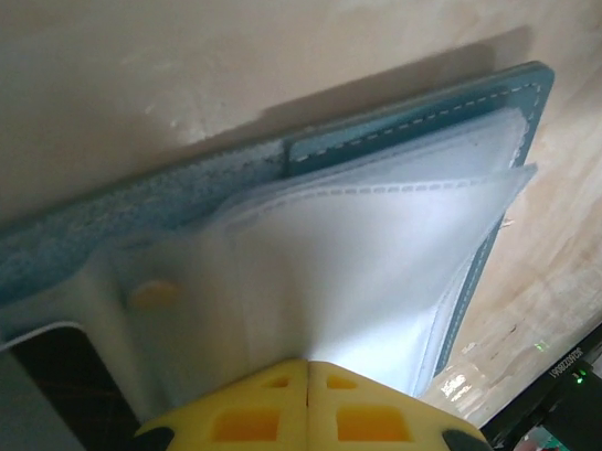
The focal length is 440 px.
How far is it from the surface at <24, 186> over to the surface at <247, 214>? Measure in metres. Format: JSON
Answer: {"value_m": 0.027}
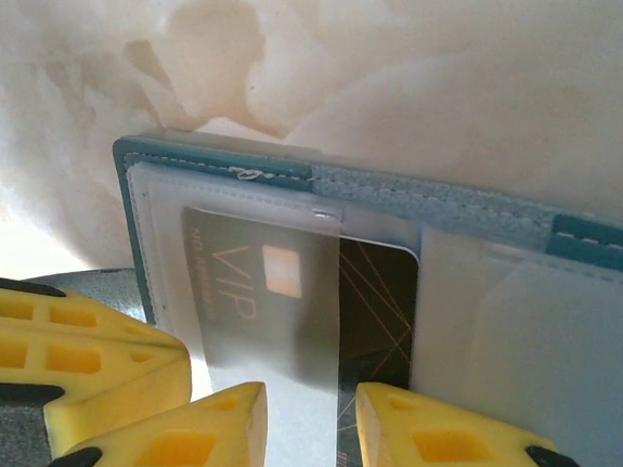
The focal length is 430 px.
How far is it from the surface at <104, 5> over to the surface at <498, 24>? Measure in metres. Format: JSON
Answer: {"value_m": 0.086}
